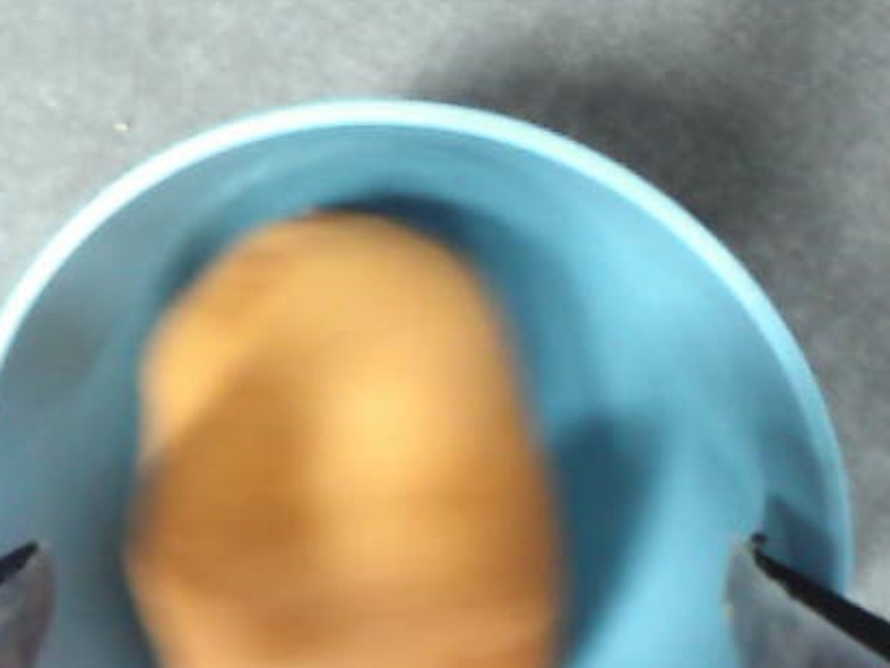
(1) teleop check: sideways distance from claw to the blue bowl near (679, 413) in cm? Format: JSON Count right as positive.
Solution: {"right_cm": 4.5}
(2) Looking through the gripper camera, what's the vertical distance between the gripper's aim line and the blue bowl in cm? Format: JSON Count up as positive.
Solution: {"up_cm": 1.0}
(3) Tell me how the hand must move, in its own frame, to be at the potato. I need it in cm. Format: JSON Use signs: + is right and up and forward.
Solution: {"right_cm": -0.8, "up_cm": 0.2, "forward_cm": -0.3}
